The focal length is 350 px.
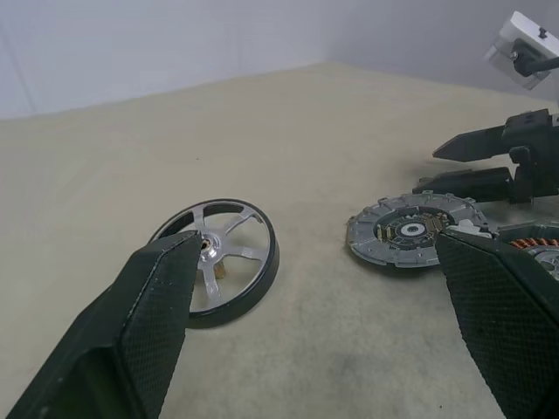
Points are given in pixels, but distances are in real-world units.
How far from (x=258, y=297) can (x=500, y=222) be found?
0.169 meters

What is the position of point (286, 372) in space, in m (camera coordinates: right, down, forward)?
(0.002, 0.068, 0.145)

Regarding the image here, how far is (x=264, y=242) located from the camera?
20.8 centimetres

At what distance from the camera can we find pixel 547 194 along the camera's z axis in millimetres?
217

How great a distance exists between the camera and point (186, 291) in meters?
0.088

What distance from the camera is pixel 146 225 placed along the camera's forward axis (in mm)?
237

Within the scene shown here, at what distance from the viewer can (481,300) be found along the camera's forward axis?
78 mm

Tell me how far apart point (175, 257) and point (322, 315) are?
107 mm

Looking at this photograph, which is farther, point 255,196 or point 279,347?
point 255,196

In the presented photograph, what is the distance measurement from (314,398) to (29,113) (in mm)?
629

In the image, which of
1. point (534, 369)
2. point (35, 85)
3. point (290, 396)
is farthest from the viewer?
point (35, 85)

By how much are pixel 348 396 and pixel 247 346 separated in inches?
1.92

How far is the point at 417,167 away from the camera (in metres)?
0.299

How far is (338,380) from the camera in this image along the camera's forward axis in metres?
0.140

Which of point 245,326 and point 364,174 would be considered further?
point 364,174

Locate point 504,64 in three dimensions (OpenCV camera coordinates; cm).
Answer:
(14.2, -9.5, 21.6)

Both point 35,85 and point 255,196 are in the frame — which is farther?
point 35,85

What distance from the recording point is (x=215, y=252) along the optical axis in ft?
0.578

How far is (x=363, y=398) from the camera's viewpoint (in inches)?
5.24

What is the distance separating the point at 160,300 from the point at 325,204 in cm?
19.3

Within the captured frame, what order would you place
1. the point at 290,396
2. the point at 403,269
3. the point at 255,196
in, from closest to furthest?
the point at 290,396
the point at 403,269
the point at 255,196

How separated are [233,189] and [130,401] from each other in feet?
0.733

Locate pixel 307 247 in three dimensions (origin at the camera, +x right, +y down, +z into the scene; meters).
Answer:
(0.016, 0.022, 0.214)
